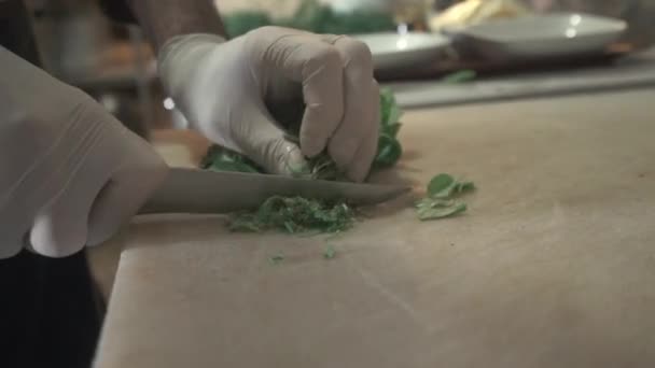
| depth reading for the pile of chopped herbs at column 294, row 216 | 77.1 cm |
| the green herb scrap on board at column 443, row 198 distance from lens | 81.3 cm |
| the knife distance from lens | 78.5 cm |
| distance camera to the white plate at column 544, row 34 | 134.7 cm |
| estimated depth of the surface at column 404, row 8 | 147.1 cm |
